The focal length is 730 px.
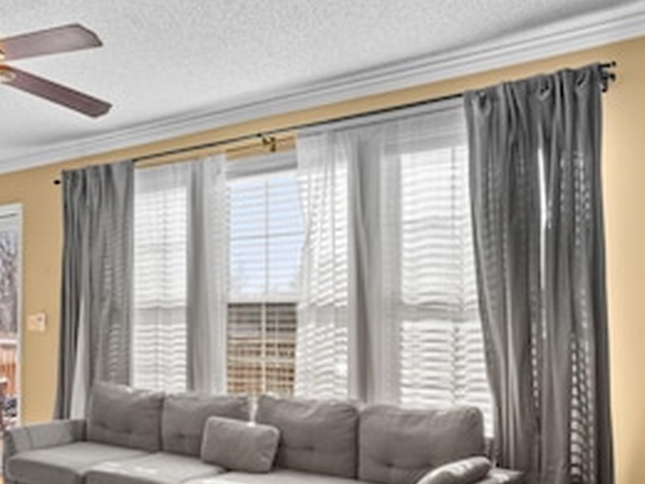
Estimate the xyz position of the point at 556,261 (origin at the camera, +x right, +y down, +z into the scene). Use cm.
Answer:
(100, 11, 356)

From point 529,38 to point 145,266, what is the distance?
2598mm

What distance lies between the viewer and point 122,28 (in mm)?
3344

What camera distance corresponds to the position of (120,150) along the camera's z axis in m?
5.13

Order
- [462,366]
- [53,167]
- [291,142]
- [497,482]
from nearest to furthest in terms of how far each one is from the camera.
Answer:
1. [497,482]
2. [462,366]
3. [291,142]
4. [53,167]

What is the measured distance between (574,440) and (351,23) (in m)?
2.10

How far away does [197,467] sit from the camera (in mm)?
3893

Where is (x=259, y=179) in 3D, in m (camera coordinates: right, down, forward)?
(-0.41, -0.37, 4.60)

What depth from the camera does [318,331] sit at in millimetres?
4199

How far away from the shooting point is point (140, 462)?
12.9ft

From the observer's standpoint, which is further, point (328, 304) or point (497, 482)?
point (328, 304)

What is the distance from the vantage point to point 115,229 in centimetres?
494

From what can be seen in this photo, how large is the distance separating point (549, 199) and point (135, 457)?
8.38 feet

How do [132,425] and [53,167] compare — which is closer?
[132,425]

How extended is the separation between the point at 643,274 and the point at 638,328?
0.24 m

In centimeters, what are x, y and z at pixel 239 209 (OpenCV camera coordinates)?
(-54, -19, 463)

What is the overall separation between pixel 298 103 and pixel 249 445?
1.99 m

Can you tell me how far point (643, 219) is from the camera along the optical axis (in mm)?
3599

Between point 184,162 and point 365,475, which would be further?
point 184,162

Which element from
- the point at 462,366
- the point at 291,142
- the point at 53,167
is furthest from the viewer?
the point at 53,167

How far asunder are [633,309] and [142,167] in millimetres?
3027

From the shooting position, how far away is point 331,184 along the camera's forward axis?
4.25 metres

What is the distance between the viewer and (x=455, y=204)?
12.9 ft
